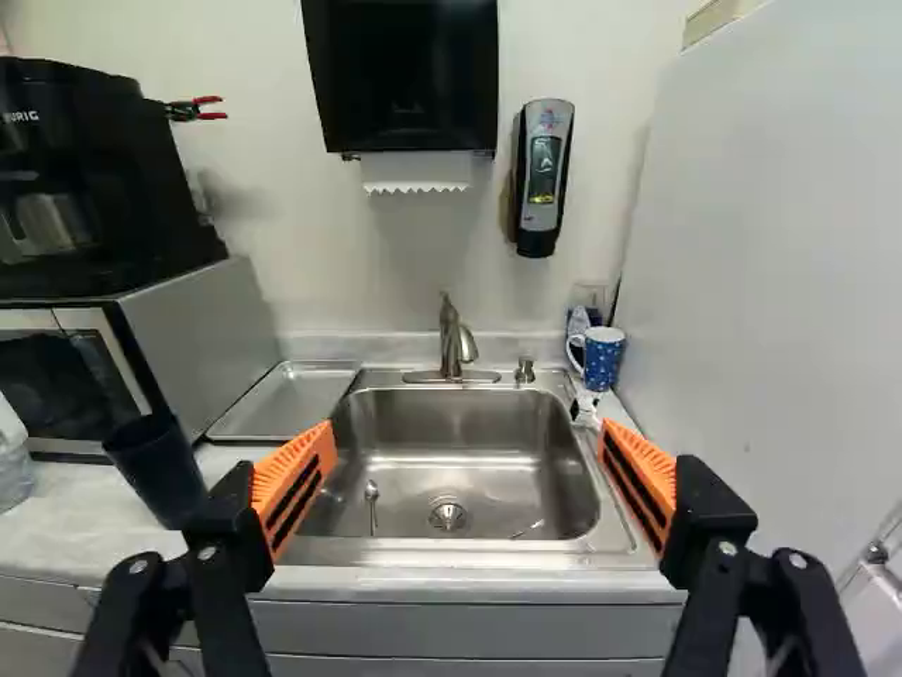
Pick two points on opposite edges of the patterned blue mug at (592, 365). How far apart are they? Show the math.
Real size ≈ 14.8 cm
Edges: (587, 387), (601, 328)
Apparent size = √((601 - 587)² + (387 - 328)²) = 61 px
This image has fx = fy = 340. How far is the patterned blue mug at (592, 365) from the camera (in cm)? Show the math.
Depth = focal length × real size / apparent size = 340 × 14.8 / 61 = 82.5 cm
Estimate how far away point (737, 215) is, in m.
0.448
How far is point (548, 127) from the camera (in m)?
0.648
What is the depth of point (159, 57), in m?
0.663
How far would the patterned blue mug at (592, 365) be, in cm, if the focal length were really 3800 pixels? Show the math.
Depth = focal length × real size / apparent size = 3800 × 14.8 / 61 = 922.0 cm
